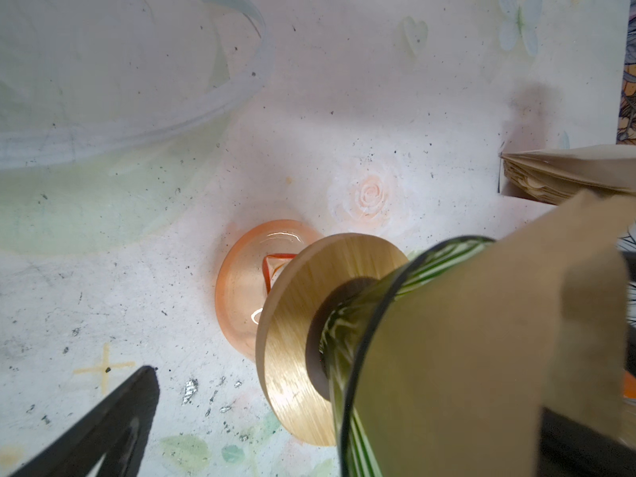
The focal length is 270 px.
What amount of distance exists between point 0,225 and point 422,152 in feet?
1.12

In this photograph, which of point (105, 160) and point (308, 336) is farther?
point (105, 160)

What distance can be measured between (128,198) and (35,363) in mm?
107

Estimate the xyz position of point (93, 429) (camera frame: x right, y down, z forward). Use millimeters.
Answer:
(-56, 44, 62)

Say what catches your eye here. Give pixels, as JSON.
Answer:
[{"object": "green-striped glass dripper", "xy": [347, 351]}, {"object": "brown paper coffee filter", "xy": [496, 330]}]

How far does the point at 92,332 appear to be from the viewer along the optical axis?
0.16 m

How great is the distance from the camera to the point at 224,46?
7.21 inches

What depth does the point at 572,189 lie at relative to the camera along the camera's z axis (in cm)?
34.4

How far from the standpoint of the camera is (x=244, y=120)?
19.6 cm

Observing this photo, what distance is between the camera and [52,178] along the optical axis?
14.2cm

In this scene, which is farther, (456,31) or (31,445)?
(456,31)

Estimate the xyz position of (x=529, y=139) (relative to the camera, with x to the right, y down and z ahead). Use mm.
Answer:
(287, -128, 398)

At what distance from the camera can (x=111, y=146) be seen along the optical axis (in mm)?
155

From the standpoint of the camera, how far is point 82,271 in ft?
0.51

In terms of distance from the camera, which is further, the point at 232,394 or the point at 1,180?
the point at 232,394

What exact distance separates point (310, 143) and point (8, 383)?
25.0cm

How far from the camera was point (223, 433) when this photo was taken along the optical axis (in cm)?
21.4

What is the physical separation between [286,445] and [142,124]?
273 mm
